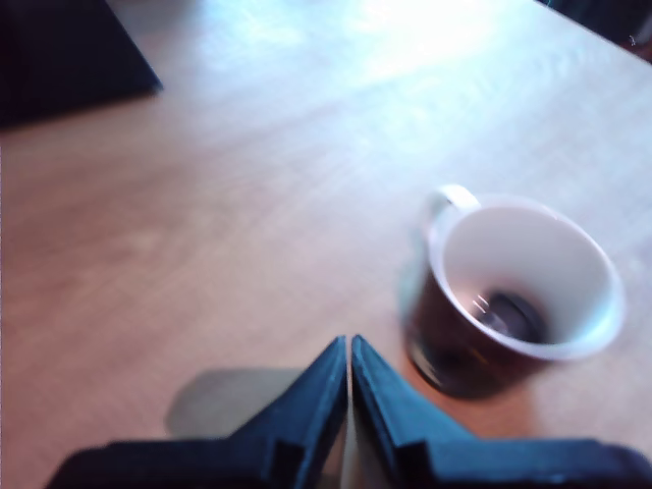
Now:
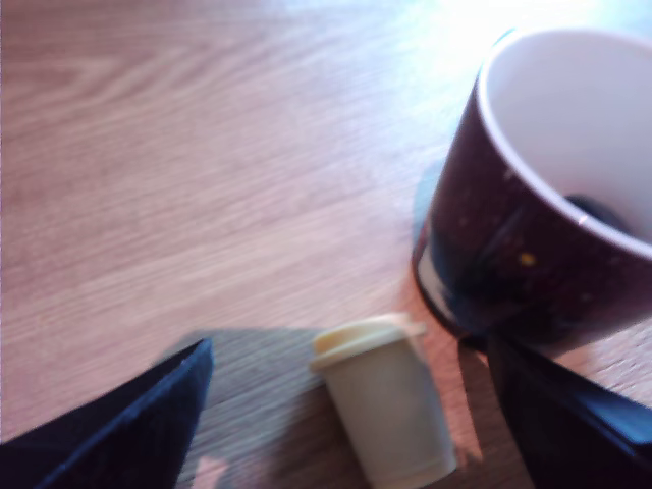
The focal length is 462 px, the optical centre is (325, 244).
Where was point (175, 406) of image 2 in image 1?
on the gripper
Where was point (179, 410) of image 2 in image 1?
on the gripper
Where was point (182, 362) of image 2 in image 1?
on the gripper
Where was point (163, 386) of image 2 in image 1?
on the gripper
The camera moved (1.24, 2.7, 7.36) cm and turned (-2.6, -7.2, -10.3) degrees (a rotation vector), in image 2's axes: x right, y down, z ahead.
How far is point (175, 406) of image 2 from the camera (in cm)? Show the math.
Match in image 1: it moves with the camera, so can't triangulate
Depth ≈ 10.8 cm
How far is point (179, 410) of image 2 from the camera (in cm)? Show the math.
Match in image 1: it moves with the camera, so can't triangulate
Depth ≈ 11.0 cm
